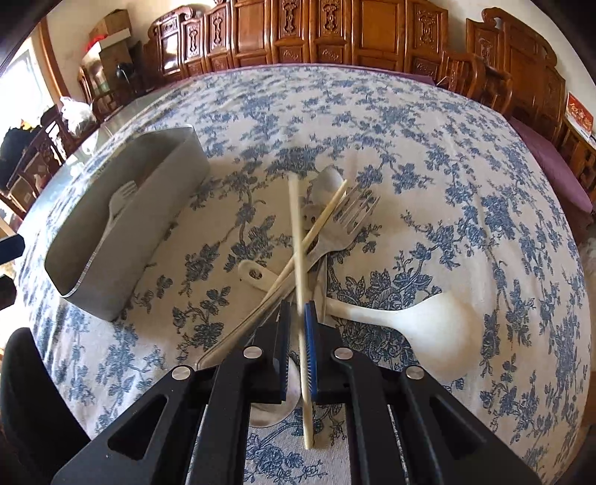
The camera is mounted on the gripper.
Question: From where this photo was taken, how far away is the white ladle near (x=421, y=321) in inches?
Answer: approximately 4.2 inches

Question: From where this photo was taken, how far away is the grey metal tray near (x=127, y=246) in inches?
Answer: approximately 5.9 inches

Question: From where this photo was taken, how far away is the metal fork near (x=343, y=228) in inches?
Answer: approximately 6.9 inches

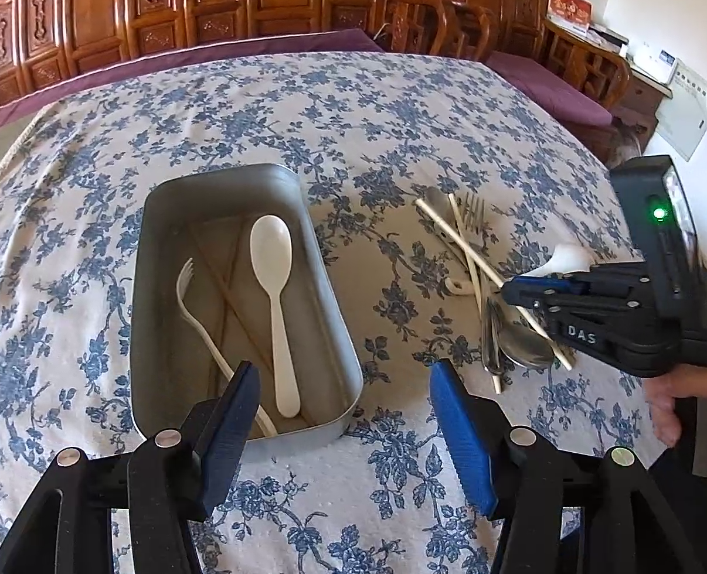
Question: From where this photo was taken, how far away is the white spoon near (x=274, y=283) in inches?
Answer: approximately 10.3 inches

Question: From where this photo was taken, how far away is the round table near (x=54, y=207) in inches?
Answer: approximately 11.9 inches

Question: From where this photo was taken, how far away is the point at (x=298, y=45) in inches?
Answer: approximately 37.3 inches

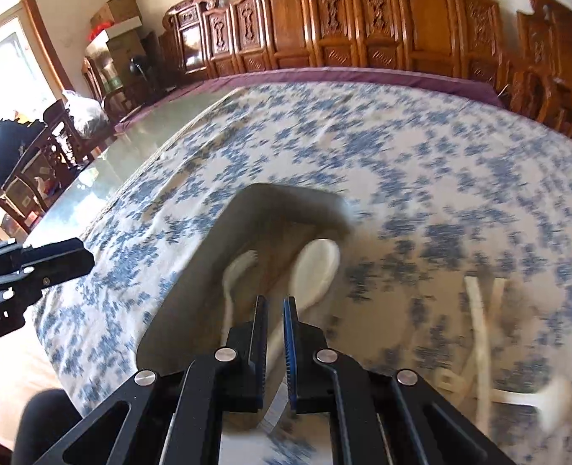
Question: From where this photo was taken, how far away is the point at (x=433, y=409) in inches?
Answer: approximately 2.0 inches

Question: From where this photo was taken, how far away is the tray near (x=197, y=277) in inches?
Answer: approximately 8.7 inches

Question: From where this photo was taken, how far away is the point at (x=394, y=147) in inches?
Answer: approximately 13.8 inches

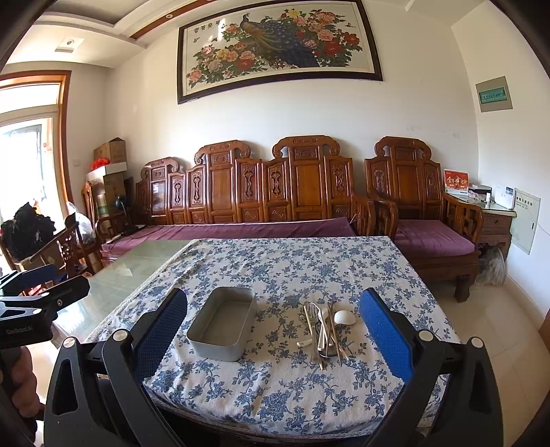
Question: From where this photo was taken, how far away is the carved wooden sofa near (x=261, y=193) in inches?
Answer: approximately 65.0 inches

Question: From where this photo was taken, how far away is the empty grey metal tray near (x=222, y=323) in inches?
Answer: approximately 19.6 inches

Question: From where this photo was taken, how far away is the white ceramic spoon near (x=344, y=316) in inches?
Answer: approximately 17.9 inches

